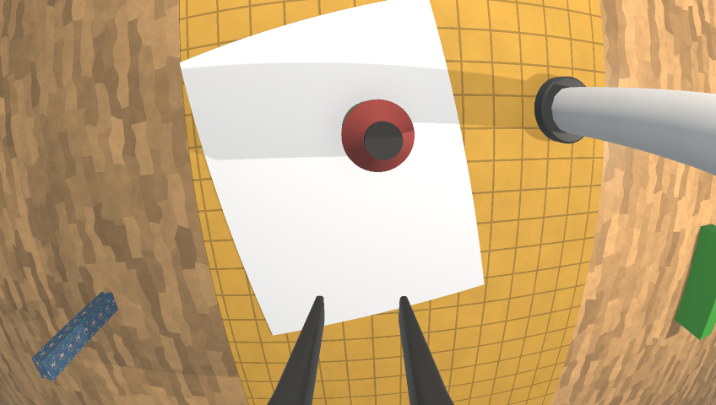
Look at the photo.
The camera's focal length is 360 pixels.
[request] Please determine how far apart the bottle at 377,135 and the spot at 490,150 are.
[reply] 223 millimetres.
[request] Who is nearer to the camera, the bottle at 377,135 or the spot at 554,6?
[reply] The bottle at 377,135.
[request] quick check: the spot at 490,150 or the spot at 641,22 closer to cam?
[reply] The spot at 490,150.
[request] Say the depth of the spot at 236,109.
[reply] 404 millimetres.
